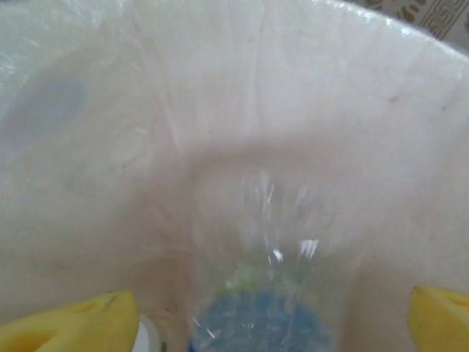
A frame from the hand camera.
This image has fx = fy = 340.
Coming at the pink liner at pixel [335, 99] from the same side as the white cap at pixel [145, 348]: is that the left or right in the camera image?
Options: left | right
left

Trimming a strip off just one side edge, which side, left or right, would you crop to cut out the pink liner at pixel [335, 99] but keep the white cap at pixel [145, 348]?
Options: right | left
right

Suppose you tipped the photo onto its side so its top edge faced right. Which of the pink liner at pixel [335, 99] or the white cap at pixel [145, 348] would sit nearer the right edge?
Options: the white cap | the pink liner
the pink liner

